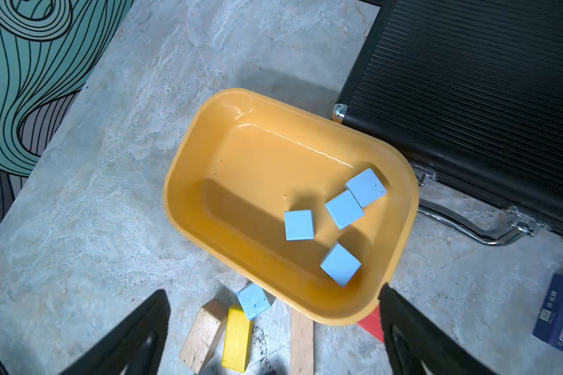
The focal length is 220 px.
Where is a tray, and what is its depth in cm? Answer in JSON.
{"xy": [184, 185], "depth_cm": 27.5}
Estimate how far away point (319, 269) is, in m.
0.26
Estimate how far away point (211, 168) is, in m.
0.31
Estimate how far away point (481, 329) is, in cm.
21.8
